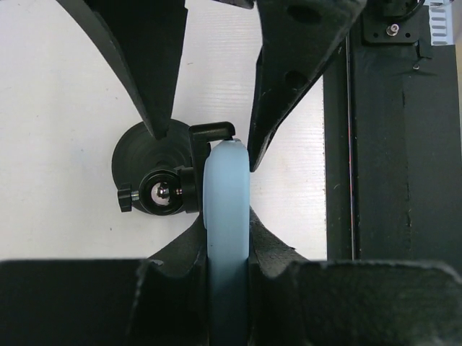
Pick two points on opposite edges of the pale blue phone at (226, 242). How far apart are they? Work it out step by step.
Physical size ~ 1.2 cm
Endpoints: (207, 242), (248, 242)
Size in the image = 248 - 207 = 41 px
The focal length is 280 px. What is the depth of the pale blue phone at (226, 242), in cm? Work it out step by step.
Depth = focal length * physical size / size in the image = 280 * 1.2 / 41 = 8.2 cm
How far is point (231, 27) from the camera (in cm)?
36.2
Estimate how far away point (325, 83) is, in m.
0.360
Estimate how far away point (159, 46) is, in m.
0.134
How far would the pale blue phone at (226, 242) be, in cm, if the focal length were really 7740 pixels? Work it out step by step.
Depth = focal length * physical size / size in the image = 7740 * 1.2 / 41 = 226.5 cm
